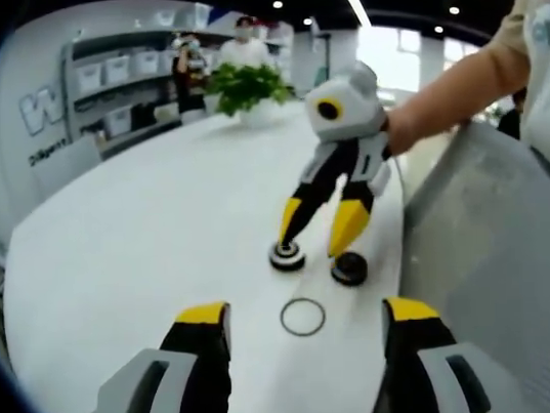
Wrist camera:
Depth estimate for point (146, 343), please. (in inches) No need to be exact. Roughly 7 in from the viewpoint.
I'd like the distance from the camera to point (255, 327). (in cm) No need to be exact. It's about 19 cm away.
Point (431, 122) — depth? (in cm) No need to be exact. 23 cm or so.
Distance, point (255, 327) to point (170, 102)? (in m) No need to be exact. Somewhere around 2.94 m.
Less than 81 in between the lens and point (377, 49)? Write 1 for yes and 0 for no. 0
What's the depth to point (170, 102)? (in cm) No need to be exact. 237 cm or so.
